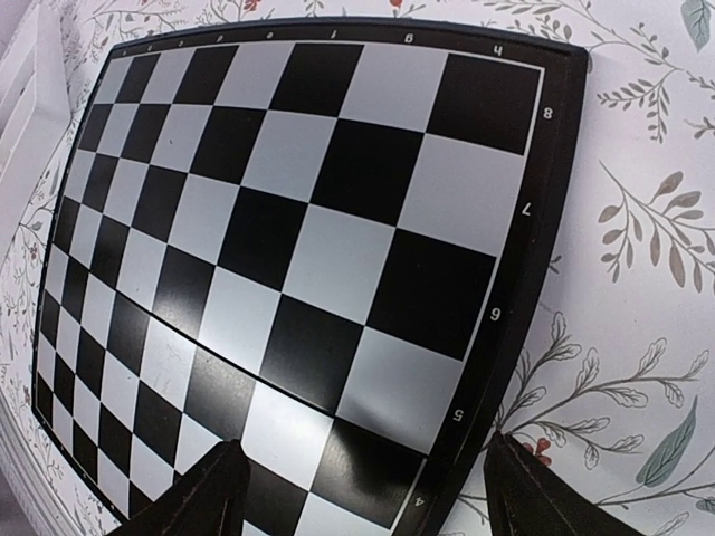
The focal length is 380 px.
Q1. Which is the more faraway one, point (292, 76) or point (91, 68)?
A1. point (91, 68)

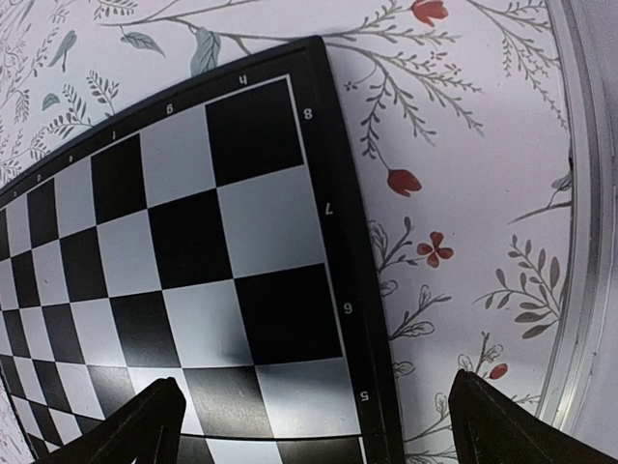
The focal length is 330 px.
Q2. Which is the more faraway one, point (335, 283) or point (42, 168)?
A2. point (42, 168)

